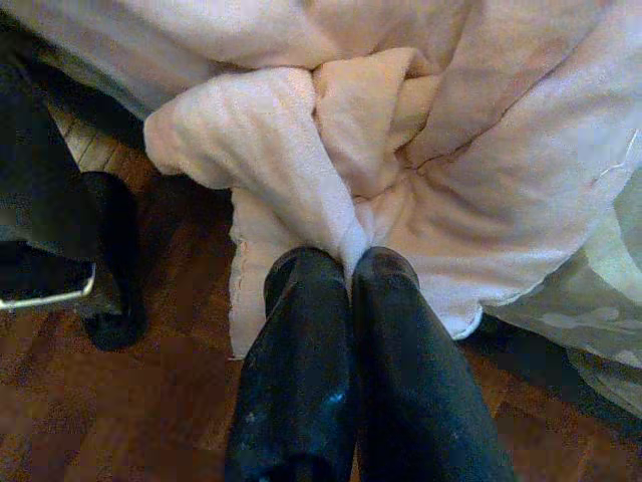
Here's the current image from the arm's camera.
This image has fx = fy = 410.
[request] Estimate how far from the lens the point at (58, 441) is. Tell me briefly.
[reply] 52.7 cm from the camera.
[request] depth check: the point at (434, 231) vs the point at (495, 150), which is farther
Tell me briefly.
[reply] Farther: the point at (434, 231)
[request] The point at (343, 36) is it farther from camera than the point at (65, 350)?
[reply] No
